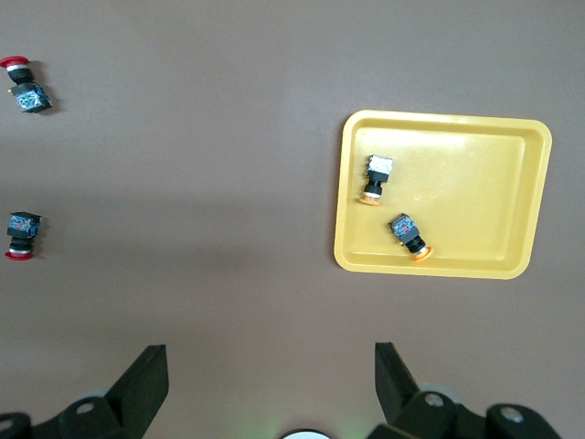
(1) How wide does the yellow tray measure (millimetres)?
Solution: Maybe 336 millimeters.
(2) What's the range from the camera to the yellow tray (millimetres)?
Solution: About 596 millimeters.
